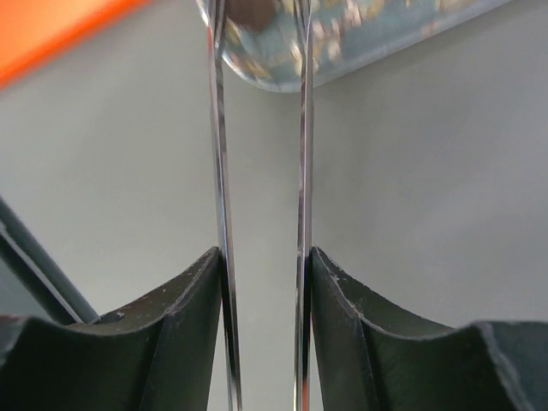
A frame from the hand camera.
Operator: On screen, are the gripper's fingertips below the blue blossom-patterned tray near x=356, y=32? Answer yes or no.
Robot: Yes
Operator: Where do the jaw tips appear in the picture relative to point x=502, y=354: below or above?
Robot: Above
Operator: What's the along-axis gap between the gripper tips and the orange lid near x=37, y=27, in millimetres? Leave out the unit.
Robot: 159
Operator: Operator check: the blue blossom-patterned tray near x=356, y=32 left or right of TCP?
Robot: right
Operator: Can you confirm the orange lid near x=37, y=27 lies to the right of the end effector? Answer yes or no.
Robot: No
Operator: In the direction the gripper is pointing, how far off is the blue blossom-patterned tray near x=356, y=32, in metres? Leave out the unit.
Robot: 0.114
